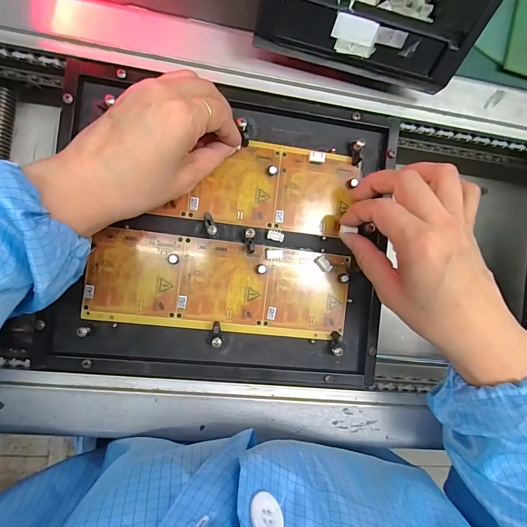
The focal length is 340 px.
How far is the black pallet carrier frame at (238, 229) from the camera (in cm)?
27.5
